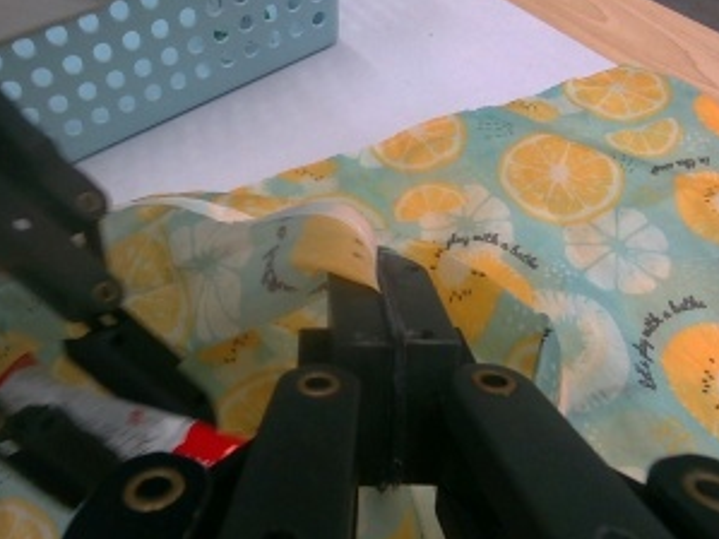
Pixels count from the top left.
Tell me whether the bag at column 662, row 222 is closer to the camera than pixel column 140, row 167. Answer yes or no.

yes

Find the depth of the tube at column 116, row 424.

Approximately 13.2 cm.

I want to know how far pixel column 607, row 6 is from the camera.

Roughly 36.5 cm from the viewpoint.

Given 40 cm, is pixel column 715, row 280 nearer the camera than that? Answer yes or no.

yes

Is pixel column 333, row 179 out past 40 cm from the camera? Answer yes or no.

no

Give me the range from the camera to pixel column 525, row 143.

Close to 25.7 cm.

